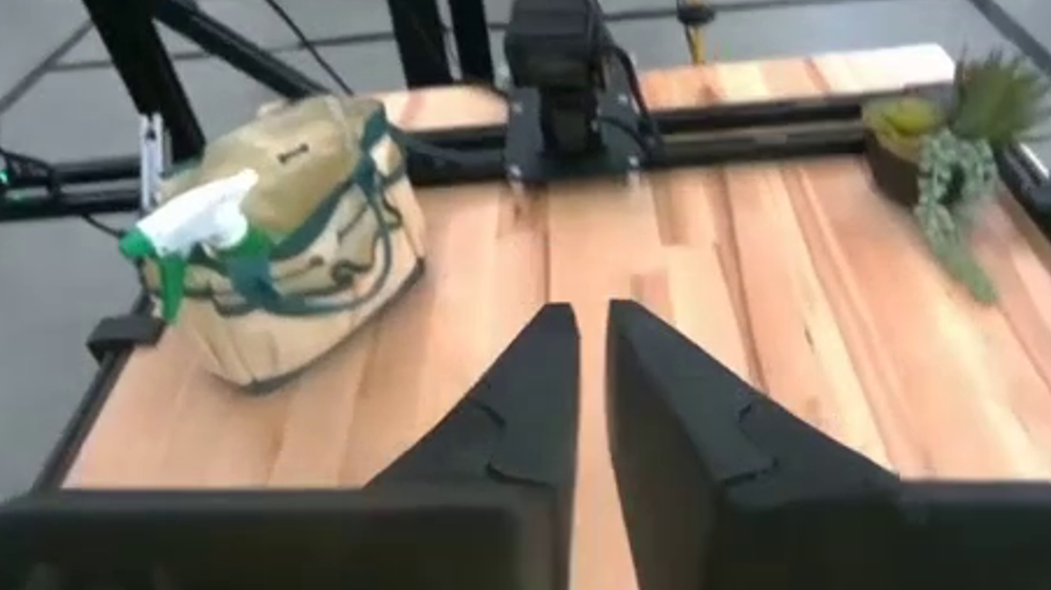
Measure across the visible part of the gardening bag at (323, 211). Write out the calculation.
Real span ≈ 18.3 cm
Endpoints: (182, 305), (402, 159)
Apparent span = √((402 − 182)² + (305 − 159)²) = 264 px
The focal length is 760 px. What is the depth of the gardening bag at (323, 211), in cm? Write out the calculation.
Distance = focal length × real span ÷ apparent span = 760 × 18.3 ÷ 264 = 52.7 cm
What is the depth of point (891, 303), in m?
0.551
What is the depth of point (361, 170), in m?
0.526
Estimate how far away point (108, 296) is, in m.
1.952
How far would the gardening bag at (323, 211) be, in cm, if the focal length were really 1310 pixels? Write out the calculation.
Distance = focal length × real span ÷ apparent span = 1310 × 18.3 ÷ 264 = 90.8 cm
